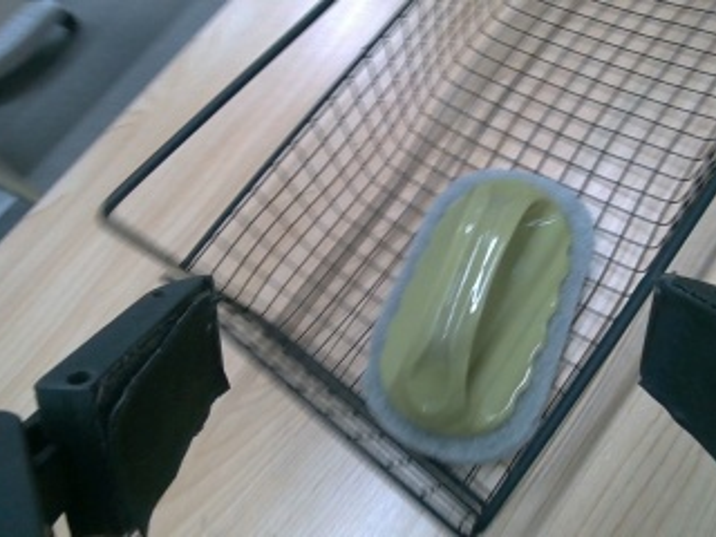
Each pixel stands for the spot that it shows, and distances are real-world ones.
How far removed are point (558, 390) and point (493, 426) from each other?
3.4cm

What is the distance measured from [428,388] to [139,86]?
144.3 centimetres

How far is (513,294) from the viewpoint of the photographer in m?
0.199

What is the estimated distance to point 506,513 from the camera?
19.8cm

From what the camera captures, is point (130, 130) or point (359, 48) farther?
point (130, 130)

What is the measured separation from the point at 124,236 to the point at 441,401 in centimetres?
23.4

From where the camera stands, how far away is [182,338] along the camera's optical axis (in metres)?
0.078

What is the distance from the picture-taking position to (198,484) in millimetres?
244

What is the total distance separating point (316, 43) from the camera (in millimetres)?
338

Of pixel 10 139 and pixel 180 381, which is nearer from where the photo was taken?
pixel 180 381

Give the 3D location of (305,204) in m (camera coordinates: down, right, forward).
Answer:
(-0.037, -0.030, 0.283)

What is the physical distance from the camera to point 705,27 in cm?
24.9

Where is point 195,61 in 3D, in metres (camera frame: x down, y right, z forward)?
(-0.157, -0.123, 0.373)

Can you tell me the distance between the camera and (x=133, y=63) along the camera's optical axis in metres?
1.418

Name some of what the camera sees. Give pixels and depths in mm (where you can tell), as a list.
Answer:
- basket wall [620, 303]
- scrubber [479, 309]: 192 mm

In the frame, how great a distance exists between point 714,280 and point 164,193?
31.6 cm

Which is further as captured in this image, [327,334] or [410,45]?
[410,45]

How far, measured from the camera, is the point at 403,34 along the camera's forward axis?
0.312 meters
